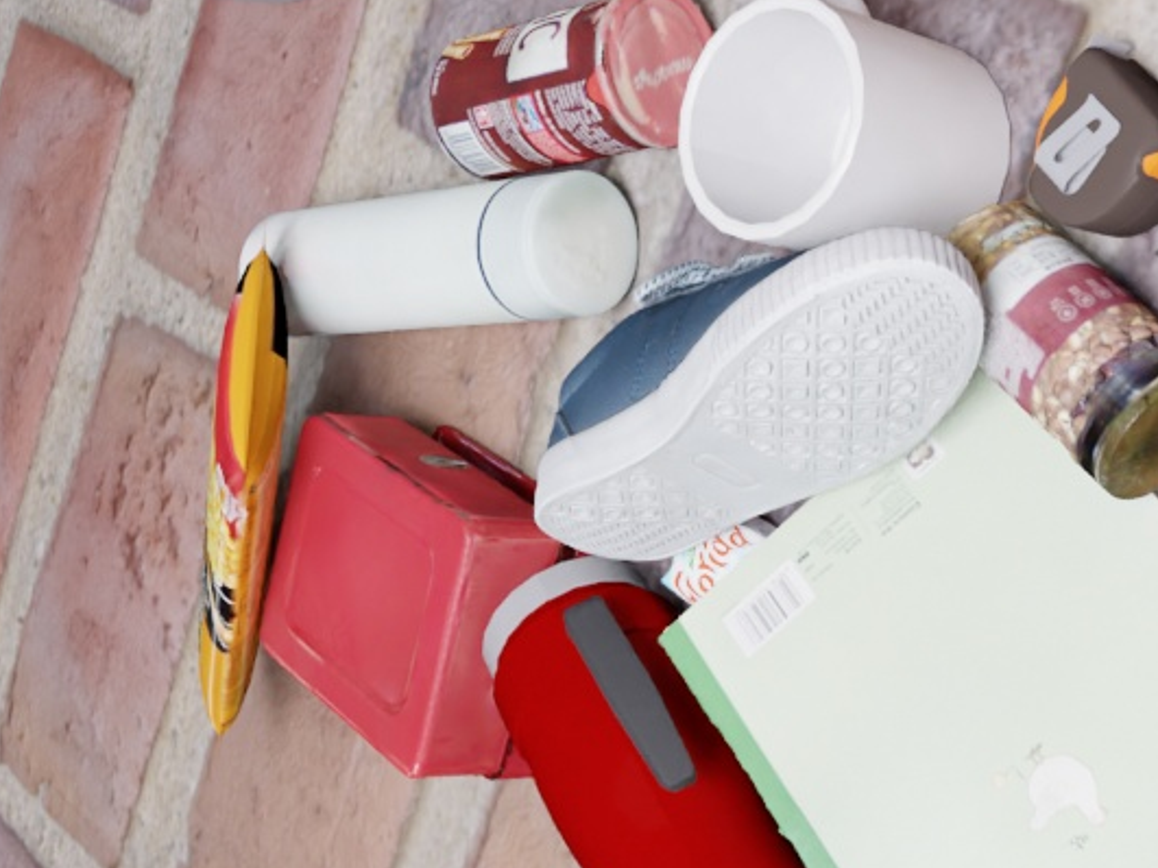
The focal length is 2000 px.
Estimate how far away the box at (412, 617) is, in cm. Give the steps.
Edge pixels: (451, 427), (391, 764)
True size parallel to the image plane ≈ 15.6 cm
Size in the image = √((451 - 391)² + (764 - 427)²) = 342 px
Distance from the camera = focal length · true size / size in the image = 2000 · 15.6 / 342 = 91.2 cm
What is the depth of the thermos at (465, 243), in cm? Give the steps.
Edge pixels: (242, 260), (633, 210)
True size parallel to the image plane ≈ 18.8 cm
Size in the image = √((633 - 242)² + (260 - 210)²) = 394 px
Distance from the camera = focal length · true size / size in the image = 2000 · 18.8 / 394 = 95.4 cm
